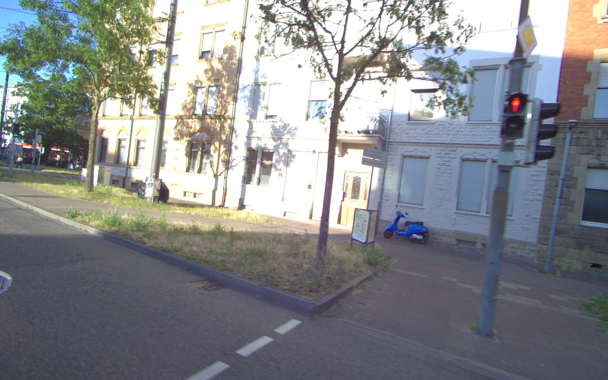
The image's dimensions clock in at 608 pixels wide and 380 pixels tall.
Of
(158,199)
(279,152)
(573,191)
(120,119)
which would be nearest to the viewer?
(573,191)

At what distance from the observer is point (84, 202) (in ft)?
37.1

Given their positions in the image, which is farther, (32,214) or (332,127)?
(32,214)

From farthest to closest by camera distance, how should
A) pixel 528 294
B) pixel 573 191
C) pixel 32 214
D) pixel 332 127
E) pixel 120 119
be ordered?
pixel 120 119 > pixel 573 191 > pixel 32 214 > pixel 528 294 > pixel 332 127

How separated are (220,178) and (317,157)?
6287mm

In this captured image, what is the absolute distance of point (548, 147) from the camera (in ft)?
13.0

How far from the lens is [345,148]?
1500cm

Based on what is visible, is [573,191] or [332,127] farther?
[573,191]

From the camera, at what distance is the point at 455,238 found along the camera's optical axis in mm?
12555

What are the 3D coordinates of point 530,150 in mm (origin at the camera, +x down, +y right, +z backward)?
(-599, 2951, -4094)

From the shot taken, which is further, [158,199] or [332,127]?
[158,199]

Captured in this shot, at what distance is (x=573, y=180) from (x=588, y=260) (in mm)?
2645

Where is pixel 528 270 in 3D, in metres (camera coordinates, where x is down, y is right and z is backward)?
(2.16, 6.97, -9.75)

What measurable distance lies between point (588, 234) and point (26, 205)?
18.3 metres

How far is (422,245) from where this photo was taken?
40.6 feet

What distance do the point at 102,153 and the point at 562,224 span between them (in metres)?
29.5

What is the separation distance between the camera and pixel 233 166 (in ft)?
60.0

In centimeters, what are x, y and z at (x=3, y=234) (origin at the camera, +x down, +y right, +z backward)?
(66, -580, -601)

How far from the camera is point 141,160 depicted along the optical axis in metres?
22.9

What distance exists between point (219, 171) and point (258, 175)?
271 centimetres

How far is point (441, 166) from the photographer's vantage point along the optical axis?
12972 millimetres

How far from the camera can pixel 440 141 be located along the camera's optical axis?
13.0 metres

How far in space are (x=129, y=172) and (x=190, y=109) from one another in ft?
23.7
